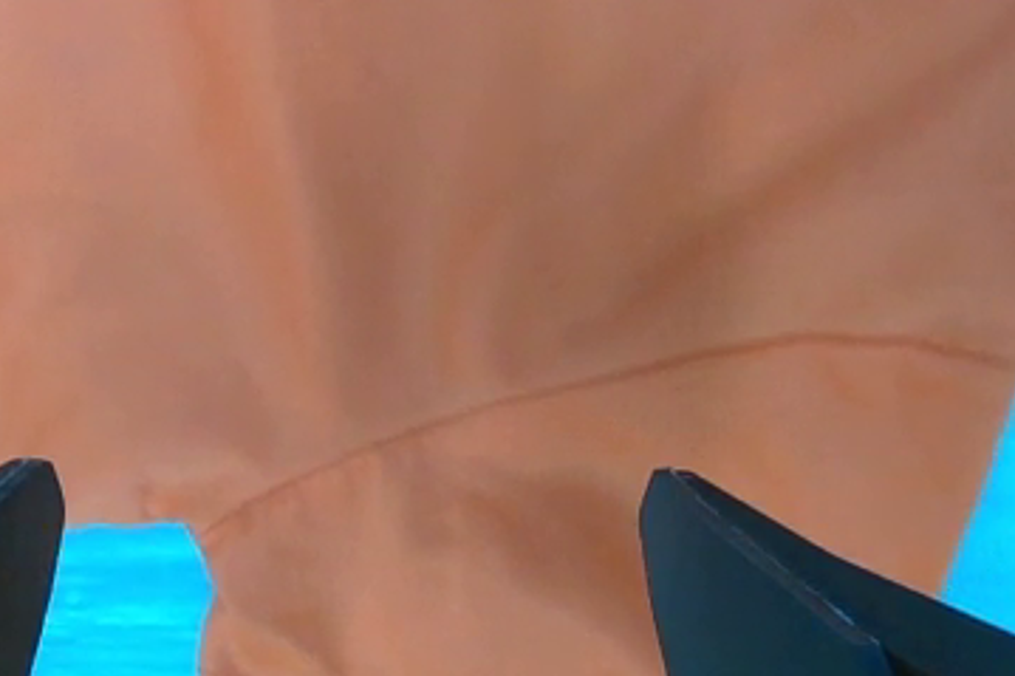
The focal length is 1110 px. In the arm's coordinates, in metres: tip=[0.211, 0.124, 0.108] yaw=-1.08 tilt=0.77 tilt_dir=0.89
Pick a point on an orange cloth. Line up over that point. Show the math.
Orange cloth: pixel (368, 123)
Spot straight below the gripper: (509, 372)
Offset right in the image ~ -0.032 m
Offset up in the image ~ 0.052 m
Image right, in the arm's axes = (cos(yaw), sin(yaw)) = (cos(-1.08), sin(-1.08)) = (0.471, -0.882)
Image up, in the arm's axes = (-sin(yaw), cos(yaw)) = (0.882, 0.471)
Move = offset right * image right + offset up * image up = -0.032 * (0.471, -0.882) + 0.052 * (0.882, 0.471) = (0.031, 0.053) m
Target = tip + move = (0.211, 0.124) + (0.031, 0.053) = (0.242, 0.177) m
Length of the move = sqrt(0.031**2 + 0.053**2) = 0.061 m
Lined up before moving (within 0.02 m)? 0.061 >= 0.02, so no
